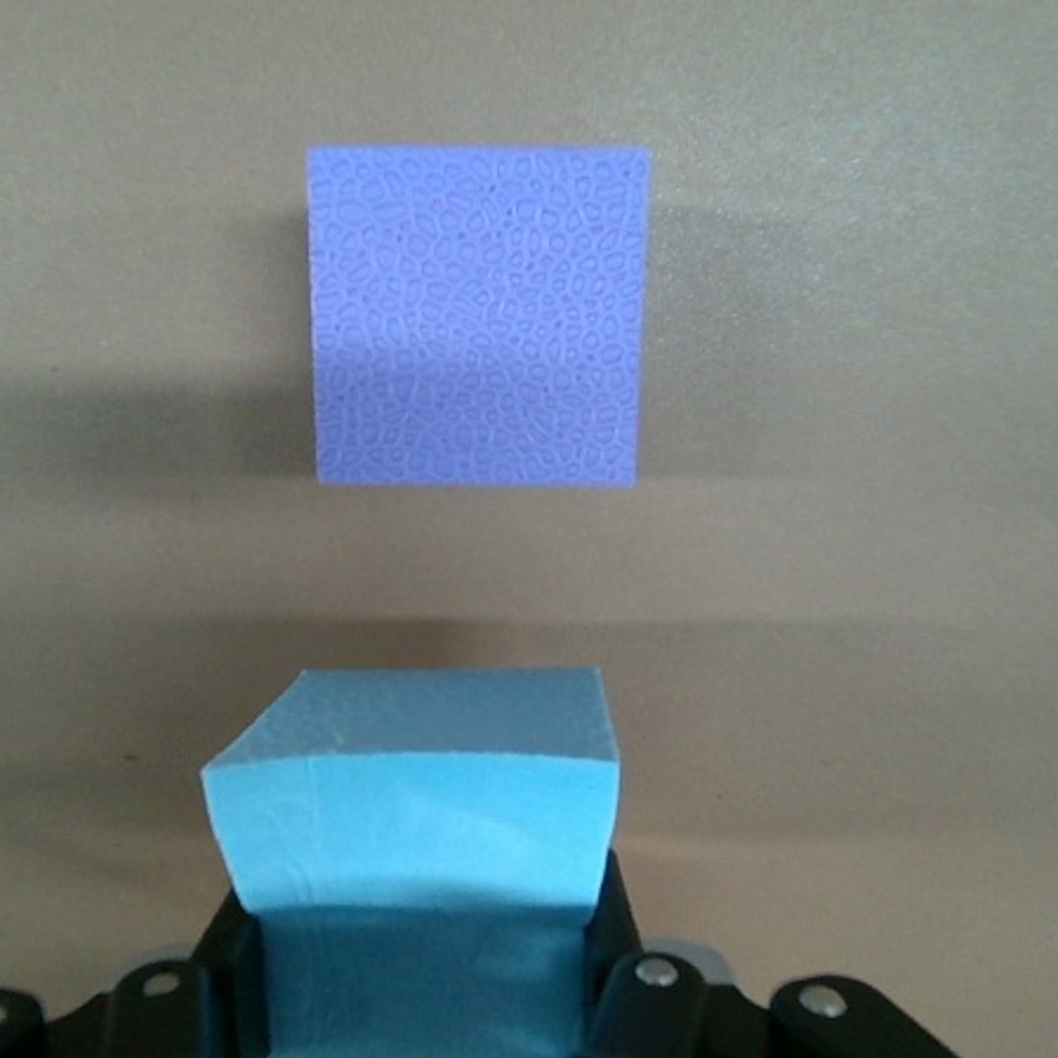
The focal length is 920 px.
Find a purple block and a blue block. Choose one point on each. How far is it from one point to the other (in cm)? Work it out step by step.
Purple block: at (479, 312), depth ≈ 15.8 cm
Blue block: at (413, 908), depth ≈ 13.1 cm
Offset across the image ≈ 9.4 cm
Depth offset = 15.8 - 13.1 = 2.7 cm
Straight-line distance = √(offset across the image² + depth offset²) = √(9.4² + 2.7²) = 9.8 cm
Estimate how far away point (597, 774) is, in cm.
12.7
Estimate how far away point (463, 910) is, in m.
0.13
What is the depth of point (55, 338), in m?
0.23
